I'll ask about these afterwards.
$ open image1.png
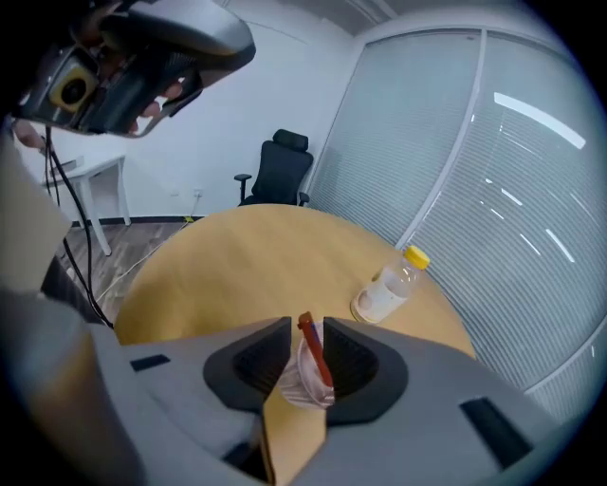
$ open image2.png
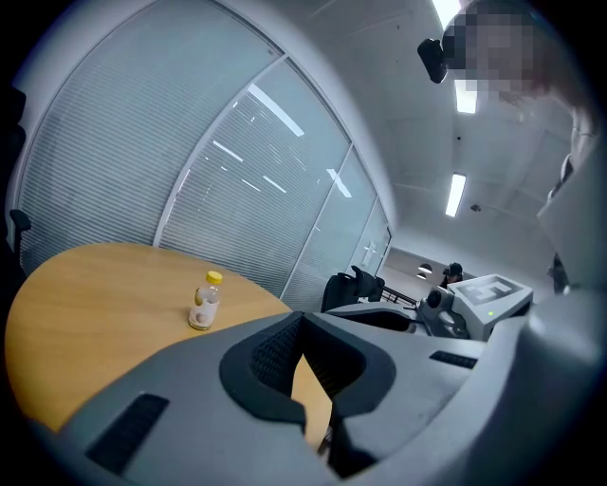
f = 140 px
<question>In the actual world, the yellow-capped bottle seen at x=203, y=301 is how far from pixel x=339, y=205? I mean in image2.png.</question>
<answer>roughly 157.9 cm</answer>
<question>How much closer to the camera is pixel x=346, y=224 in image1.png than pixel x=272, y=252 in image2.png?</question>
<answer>46.6 cm</answer>
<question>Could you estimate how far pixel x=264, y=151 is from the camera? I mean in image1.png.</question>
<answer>roughly 126.8 cm</answer>
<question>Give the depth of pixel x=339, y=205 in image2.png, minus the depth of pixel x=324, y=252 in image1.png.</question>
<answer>118.9 cm</answer>
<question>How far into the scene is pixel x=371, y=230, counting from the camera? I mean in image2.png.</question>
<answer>roughly 248.5 cm</answer>
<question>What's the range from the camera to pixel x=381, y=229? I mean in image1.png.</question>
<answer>roughly 82.8 cm</answer>
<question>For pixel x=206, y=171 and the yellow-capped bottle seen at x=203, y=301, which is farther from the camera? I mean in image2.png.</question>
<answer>pixel x=206, y=171</answer>
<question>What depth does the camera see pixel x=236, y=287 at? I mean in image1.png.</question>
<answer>roughly 23.5 cm</answer>
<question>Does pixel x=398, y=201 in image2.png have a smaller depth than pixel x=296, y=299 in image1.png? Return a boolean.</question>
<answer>false</answer>
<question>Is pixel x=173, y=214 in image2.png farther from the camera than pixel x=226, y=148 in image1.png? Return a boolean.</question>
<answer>false</answer>
